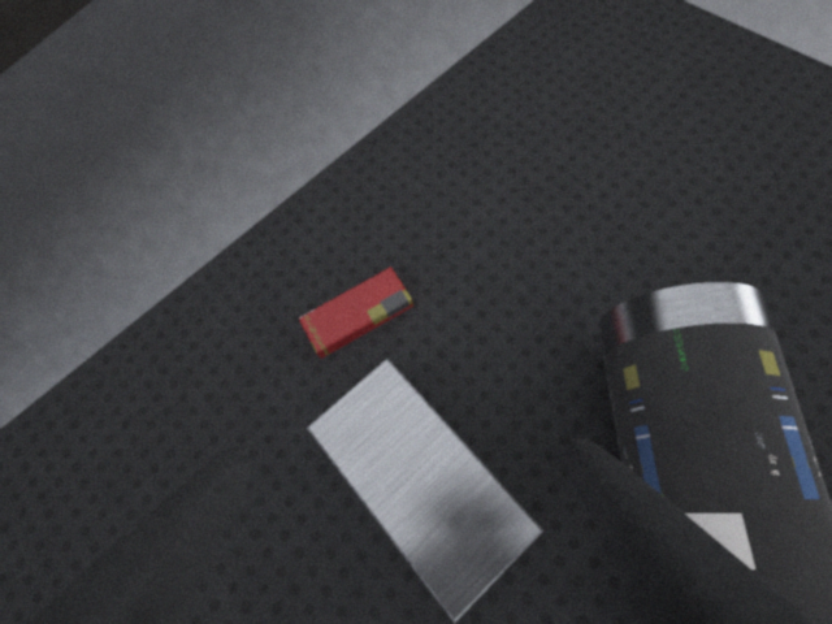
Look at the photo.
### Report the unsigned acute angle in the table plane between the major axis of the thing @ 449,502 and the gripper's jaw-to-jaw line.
50 degrees.

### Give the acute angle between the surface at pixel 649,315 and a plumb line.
49 degrees.

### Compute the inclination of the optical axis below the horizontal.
66 degrees.

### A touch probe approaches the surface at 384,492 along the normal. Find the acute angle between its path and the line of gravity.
0 degrees.

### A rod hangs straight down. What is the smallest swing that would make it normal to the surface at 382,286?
0 degrees.

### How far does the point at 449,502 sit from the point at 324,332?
9.9 centimeters.

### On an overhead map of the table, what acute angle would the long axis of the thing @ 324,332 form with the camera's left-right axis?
30 degrees.

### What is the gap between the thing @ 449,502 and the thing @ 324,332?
2.9 centimeters.

